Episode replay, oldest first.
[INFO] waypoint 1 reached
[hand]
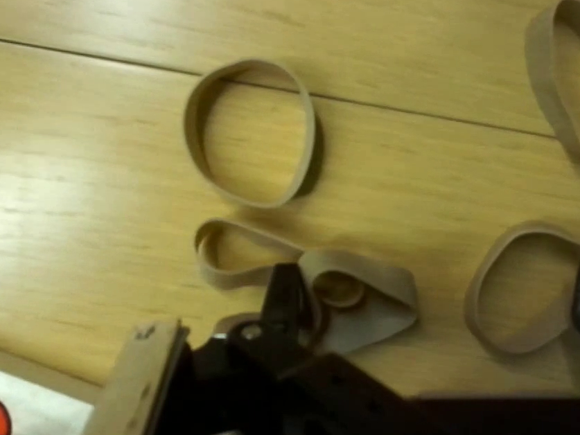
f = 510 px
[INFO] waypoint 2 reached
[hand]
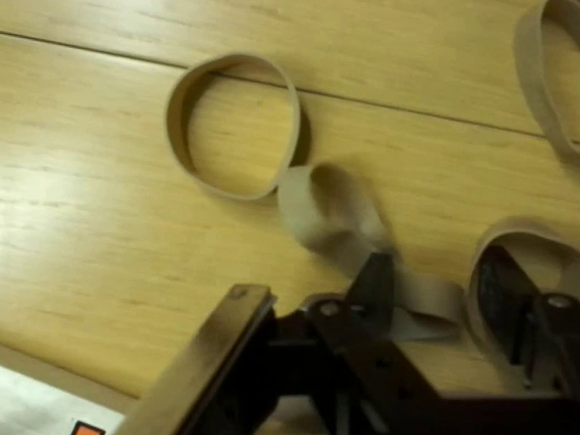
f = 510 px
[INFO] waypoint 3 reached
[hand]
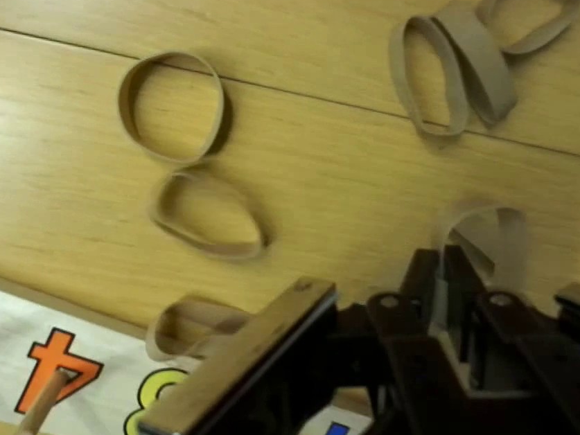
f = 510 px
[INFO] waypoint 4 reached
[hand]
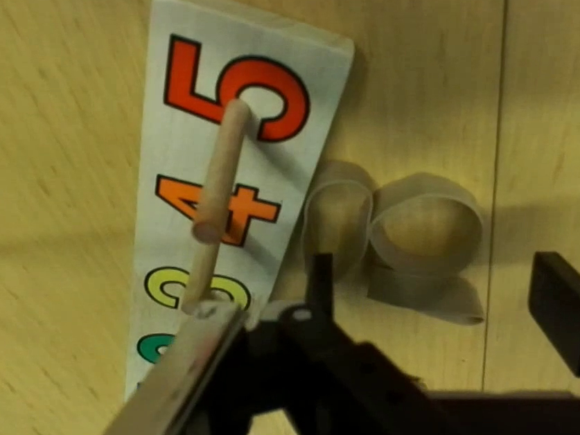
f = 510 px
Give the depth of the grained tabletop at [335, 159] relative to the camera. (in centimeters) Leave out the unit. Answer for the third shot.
22.3
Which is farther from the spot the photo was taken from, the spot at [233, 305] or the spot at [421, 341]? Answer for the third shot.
spot at [233, 305]
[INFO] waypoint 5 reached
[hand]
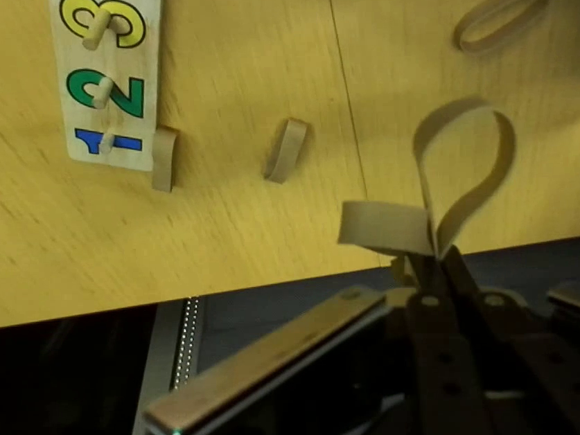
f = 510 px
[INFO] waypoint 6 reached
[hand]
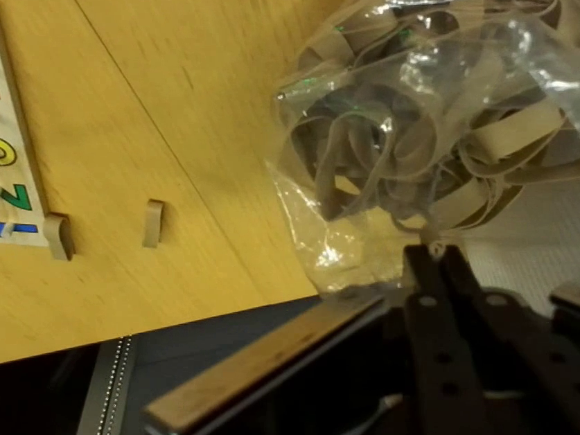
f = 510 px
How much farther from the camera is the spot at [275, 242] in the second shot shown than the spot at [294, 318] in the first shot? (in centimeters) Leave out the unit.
4.3
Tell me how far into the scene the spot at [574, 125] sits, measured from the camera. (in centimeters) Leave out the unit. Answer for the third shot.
23.2
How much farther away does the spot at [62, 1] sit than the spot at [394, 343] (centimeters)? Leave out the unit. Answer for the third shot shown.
9.7
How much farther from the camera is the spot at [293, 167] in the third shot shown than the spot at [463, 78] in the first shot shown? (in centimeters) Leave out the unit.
6.3
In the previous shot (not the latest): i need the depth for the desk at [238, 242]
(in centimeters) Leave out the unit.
42.6
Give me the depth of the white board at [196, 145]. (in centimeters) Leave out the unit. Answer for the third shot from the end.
16.0
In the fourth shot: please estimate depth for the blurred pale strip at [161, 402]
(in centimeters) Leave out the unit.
9.3
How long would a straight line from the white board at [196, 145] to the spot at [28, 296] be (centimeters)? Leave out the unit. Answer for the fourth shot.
12.6
